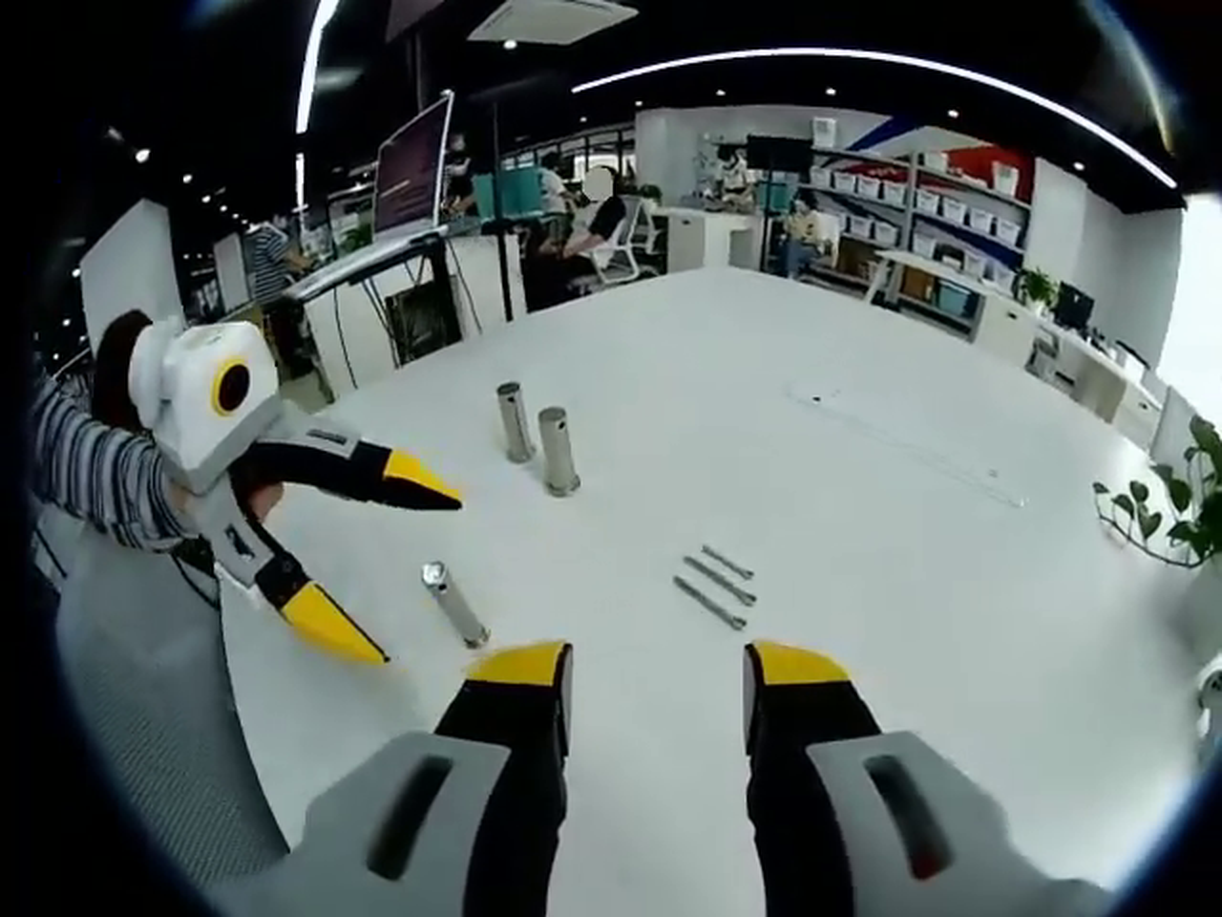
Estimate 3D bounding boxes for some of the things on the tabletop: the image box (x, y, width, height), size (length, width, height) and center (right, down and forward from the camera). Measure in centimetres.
metal cylindrical pin: [422, 562, 69, 86], [1.6, 0.9, 6.4], [-7.8, 7.8, 18.5] cm

